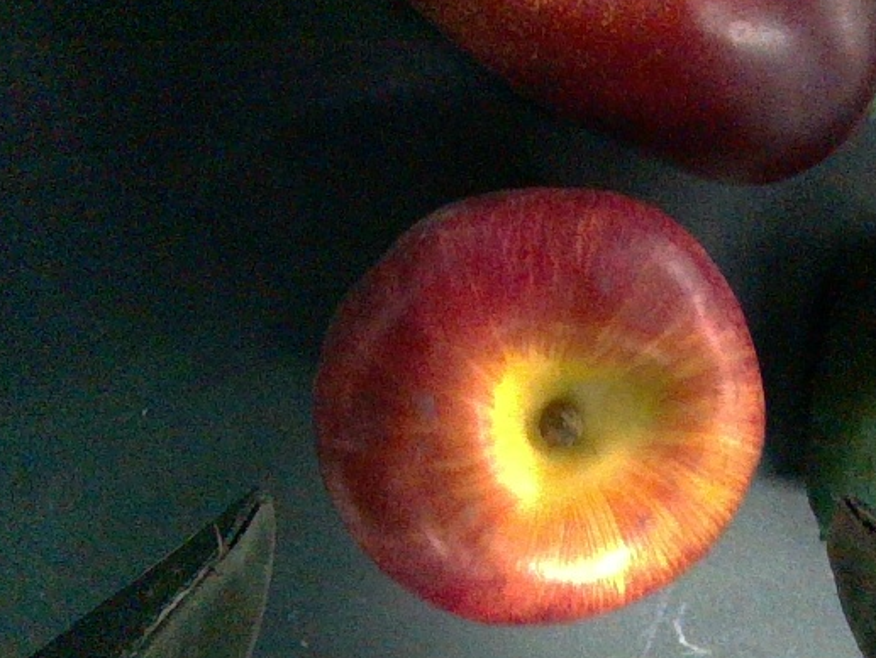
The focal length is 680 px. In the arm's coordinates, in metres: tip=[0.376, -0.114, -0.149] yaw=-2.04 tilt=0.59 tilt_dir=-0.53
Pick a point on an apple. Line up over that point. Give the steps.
Apple: at (539, 406)
Going straight down, the gripper lands at: (546, 516)
Offset right in the picture ~ -0.001 m
Offset up in the picture ~ 0.016 m
Picture right, in the arm's axes = (cos(yaw), sin(yaw)) = (cos(-2.04), sin(-2.04)) = (-0.452, -0.892)
Picture up, in the arm's axes = (-sin(yaw), cos(yaw)) = (0.892, -0.452)
Move = offset right * picture right + offset up * picture up = -0.001 * (-0.452, -0.892) + 0.016 * (0.892, -0.452) = (0.015, -0.006) m
Goal = tip + move = (0.376, -0.114) + (0.015, -0.006) = (0.391, -0.120) m
Distance to move = sqrt(0.015**2 + (-0.006)**2) = 0.016 m
Lined up already (within 0.02 m)? 0.016 < 0.02, so yes
